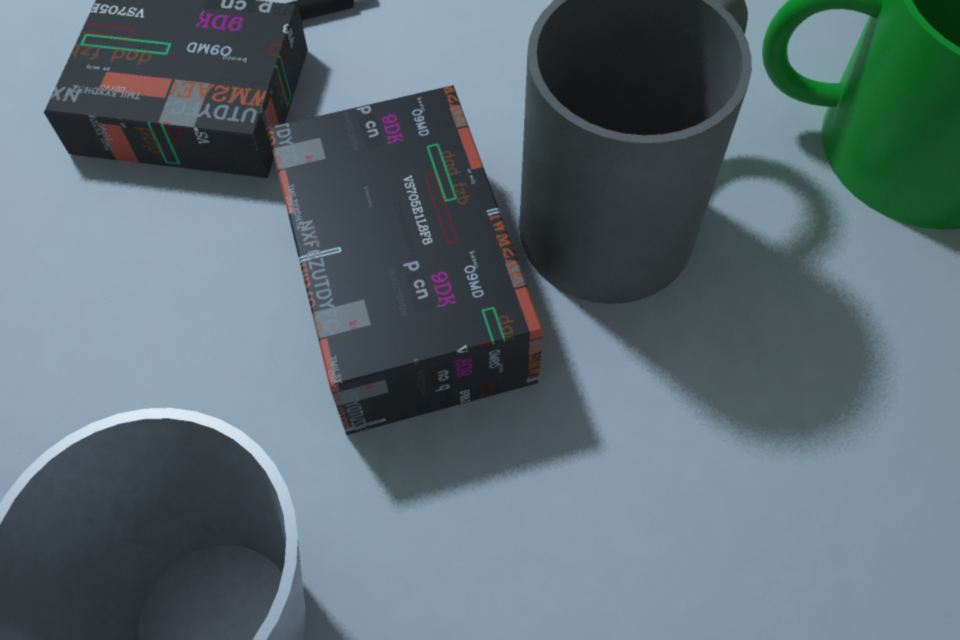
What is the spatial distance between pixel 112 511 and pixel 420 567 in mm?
105

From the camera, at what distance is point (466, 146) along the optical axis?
37.3 cm

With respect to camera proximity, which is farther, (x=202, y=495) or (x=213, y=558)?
(x=213, y=558)

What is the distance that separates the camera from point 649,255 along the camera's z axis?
0.36m

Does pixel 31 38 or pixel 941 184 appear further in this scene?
pixel 31 38

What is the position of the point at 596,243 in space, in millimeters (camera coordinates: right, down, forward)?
(42, -28, 355)

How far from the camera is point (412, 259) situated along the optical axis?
1.147 ft

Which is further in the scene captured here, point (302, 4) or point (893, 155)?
point (302, 4)

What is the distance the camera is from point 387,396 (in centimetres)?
34.6

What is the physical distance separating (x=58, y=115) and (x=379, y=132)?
0.453 ft

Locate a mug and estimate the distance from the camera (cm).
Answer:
(618, 185), 32.3 cm

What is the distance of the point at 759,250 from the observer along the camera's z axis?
0.40 meters

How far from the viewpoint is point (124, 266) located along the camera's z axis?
0.40m

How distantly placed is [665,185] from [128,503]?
19.8cm

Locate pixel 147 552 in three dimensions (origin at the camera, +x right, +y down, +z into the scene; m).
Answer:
(-0.110, 0.077, 0.325)

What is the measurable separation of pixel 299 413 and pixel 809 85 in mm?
248

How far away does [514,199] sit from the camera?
1.364 ft

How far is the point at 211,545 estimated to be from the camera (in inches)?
13.45
